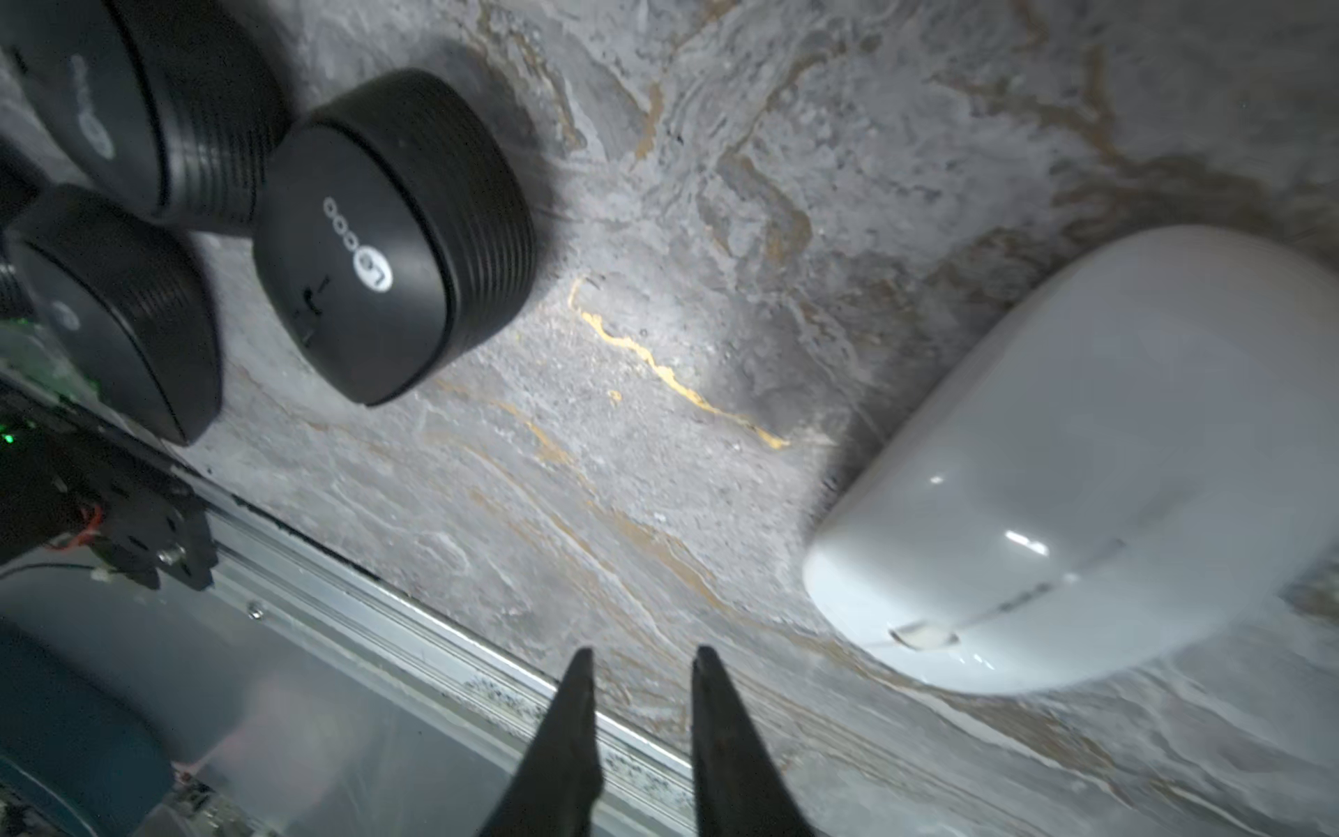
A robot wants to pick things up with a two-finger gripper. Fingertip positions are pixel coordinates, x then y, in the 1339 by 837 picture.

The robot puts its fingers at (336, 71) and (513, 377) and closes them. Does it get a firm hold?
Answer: Yes

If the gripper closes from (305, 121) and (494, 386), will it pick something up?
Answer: Yes

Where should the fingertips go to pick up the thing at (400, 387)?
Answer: [[395, 27], [462, 404]]

